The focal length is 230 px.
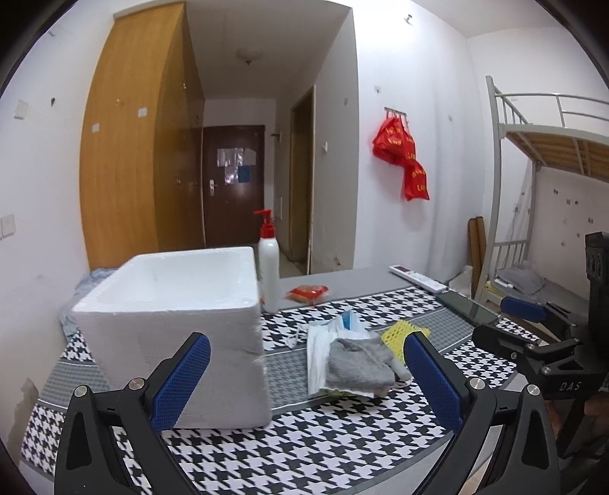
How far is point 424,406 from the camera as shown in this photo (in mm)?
232

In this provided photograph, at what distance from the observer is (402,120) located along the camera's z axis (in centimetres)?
136.7

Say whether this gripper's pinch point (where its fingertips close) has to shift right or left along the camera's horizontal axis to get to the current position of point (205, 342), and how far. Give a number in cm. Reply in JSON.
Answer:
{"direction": "left", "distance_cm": 4.9}

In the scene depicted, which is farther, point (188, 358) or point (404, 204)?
point (404, 204)

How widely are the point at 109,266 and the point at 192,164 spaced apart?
1818mm

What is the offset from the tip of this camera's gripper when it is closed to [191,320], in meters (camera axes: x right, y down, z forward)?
(-0.084, 0.006, 0.024)

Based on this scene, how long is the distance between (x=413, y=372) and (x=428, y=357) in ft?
0.052

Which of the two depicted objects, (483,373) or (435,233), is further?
(435,233)

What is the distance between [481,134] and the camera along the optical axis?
1.656m

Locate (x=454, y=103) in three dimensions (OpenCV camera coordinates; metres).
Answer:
(1.363, -1.487, 1.453)

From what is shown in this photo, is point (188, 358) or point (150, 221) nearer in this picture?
point (188, 358)

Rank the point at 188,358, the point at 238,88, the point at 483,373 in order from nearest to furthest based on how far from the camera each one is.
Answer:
the point at 188,358, the point at 483,373, the point at 238,88

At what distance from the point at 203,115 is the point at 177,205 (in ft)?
7.848

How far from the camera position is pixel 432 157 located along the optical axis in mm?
1544

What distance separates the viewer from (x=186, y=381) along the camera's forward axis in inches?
3.23

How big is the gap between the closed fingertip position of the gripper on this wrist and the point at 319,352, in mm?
178

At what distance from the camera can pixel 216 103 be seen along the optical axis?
9.930 feet

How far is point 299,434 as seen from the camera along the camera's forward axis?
0.684 feet

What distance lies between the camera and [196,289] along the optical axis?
11.91 inches

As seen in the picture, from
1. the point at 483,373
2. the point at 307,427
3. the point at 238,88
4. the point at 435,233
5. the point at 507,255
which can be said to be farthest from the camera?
the point at 238,88

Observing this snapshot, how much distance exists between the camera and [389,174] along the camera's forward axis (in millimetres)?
1466

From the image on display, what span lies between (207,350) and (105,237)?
1.599 m

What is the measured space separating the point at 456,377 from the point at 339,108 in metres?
1.891

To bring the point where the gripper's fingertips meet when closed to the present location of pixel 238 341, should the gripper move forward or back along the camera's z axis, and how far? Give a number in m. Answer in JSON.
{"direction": "forward", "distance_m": 0.040}

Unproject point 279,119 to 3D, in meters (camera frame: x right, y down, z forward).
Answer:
(-0.424, -2.280, 3.164)

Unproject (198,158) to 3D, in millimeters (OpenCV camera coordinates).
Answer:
(-1660, -1639, 3078)

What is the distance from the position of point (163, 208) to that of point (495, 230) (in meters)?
2.178
